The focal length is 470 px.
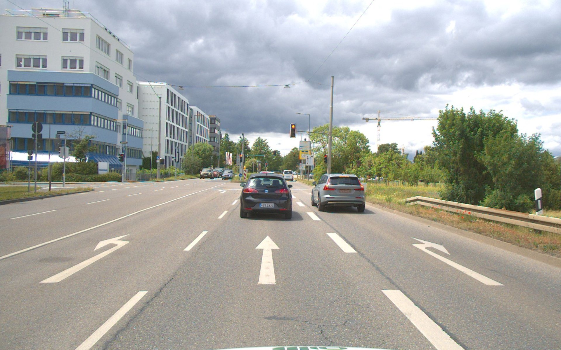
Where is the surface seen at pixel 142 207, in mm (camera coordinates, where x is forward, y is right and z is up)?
(18956, -5727, -1369)

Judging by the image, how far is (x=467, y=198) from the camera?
49.4ft

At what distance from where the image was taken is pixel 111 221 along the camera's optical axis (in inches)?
555

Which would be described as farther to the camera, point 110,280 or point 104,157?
point 104,157

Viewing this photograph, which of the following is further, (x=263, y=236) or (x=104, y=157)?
(x=104, y=157)

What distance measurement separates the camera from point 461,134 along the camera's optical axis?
14.3 m

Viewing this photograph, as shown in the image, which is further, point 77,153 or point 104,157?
point 104,157

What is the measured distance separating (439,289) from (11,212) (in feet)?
52.1

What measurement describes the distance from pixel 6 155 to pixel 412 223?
31520mm

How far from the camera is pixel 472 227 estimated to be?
39.1 feet

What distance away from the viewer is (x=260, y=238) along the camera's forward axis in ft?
36.1

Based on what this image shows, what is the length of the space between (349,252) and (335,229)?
12.1 ft

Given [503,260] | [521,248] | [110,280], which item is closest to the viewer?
[110,280]

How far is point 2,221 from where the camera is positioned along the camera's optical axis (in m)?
14.0

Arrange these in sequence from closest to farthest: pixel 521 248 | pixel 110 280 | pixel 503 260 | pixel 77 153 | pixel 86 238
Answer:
pixel 110 280 → pixel 503 260 → pixel 521 248 → pixel 86 238 → pixel 77 153

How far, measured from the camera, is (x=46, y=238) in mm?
10632

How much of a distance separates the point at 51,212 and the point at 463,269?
48.5 ft

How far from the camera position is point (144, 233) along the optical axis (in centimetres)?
1148

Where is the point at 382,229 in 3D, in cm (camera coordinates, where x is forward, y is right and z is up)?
(1316, 272, -152)

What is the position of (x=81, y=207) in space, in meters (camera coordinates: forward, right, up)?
(19.15, -8.27, -1.36)

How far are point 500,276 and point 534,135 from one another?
7.26 meters

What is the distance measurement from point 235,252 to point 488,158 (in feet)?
23.5

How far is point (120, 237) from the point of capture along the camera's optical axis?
10.7 metres
